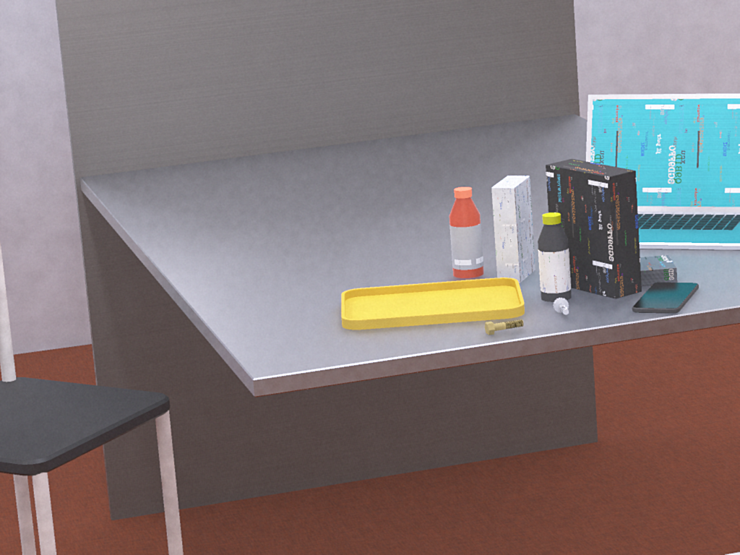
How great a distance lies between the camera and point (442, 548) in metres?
5.246

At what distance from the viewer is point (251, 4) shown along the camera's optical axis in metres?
5.395

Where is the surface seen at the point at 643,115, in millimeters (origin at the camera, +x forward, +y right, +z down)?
(4640, 508, -300)

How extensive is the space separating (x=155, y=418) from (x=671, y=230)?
1082 millimetres

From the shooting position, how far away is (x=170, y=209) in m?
4.998

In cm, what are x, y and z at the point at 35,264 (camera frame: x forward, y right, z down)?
(692.8, -92.7, -3.5)

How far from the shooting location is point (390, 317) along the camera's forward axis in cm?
402.3

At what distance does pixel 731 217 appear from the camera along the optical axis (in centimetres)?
452.1

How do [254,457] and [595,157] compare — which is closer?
[595,157]

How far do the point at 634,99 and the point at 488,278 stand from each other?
2.026 feet

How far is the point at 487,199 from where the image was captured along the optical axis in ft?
16.003

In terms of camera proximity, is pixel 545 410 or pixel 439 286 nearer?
pixel 439 286

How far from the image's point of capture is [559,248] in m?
4.081

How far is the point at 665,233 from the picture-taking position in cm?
445.1

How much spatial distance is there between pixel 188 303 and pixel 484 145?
1.287 meters

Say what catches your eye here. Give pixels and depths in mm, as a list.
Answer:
- box [597,225]: 4088 mm
- bolt [561,306]: 4015 mm

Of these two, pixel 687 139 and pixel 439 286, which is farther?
pixel 687 139

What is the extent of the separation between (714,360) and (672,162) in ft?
6.139
